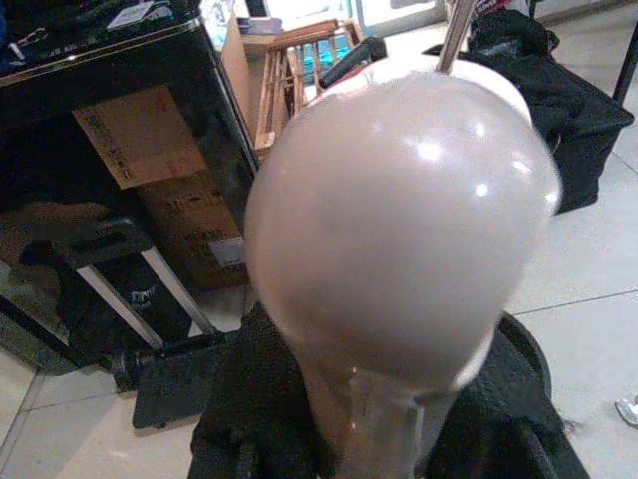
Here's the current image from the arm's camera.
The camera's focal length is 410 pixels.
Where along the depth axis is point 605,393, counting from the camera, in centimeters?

around 71.2 centimeters

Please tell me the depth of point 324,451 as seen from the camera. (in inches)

around 2.5 inches

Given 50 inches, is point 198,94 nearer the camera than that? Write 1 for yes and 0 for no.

1

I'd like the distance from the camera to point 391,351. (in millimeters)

around 57 millimeters

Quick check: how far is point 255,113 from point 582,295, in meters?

around 0.763 meters

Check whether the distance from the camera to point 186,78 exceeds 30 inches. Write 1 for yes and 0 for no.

0

